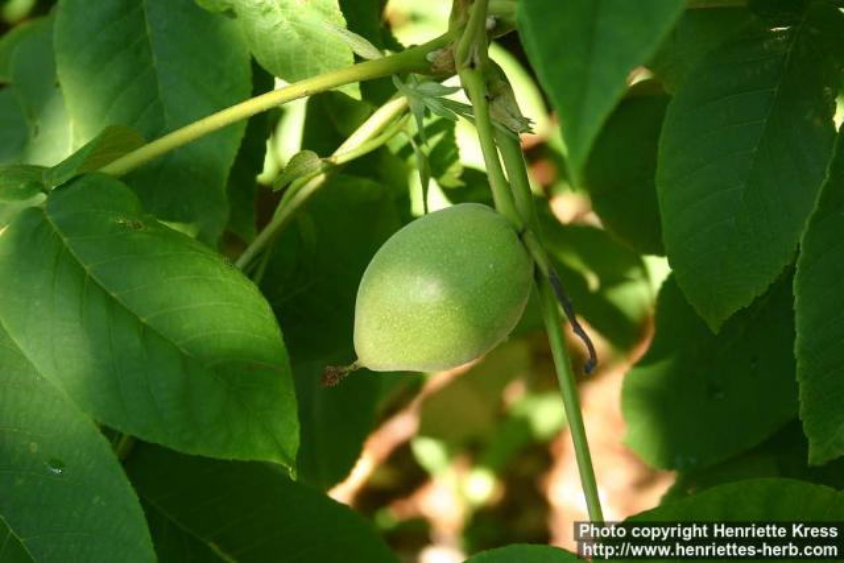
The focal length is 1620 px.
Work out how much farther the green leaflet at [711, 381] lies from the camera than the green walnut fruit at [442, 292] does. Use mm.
132 mm

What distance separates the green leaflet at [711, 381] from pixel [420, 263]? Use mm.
161 mm

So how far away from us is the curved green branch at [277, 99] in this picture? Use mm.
401 mm

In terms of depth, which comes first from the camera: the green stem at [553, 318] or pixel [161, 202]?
The green stem at [553, 318]

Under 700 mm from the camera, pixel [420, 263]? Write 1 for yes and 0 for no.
1

